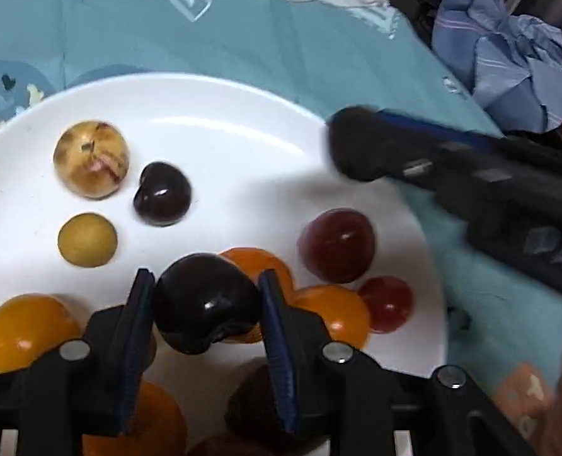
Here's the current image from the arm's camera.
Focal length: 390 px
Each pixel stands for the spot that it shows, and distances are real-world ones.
I'd like to know the distance between point [492, 118] and point [79, 37]. No need to be exact. Reply in plain English.
As the crow flies, point [492, 118] to point [79, 37] is 894 millimeters.
Range to point [209, 135]? No need to be exact. Reply in plain English.
Judging by eye, point [209, 135] is 224 millimeters from the camera.
In terms of depth, which comes first from the camera: point [174, 7] or point [108, 322]? Reply in plain English.
Of point [174, 7] and point [108, 322], nearest the camera position is point [108, 322].
What distance separates point [334, 373] from the camera? No need to be exact. Reply in plain English.
The range from the camera to point [334, 373] is 78 millimeters.
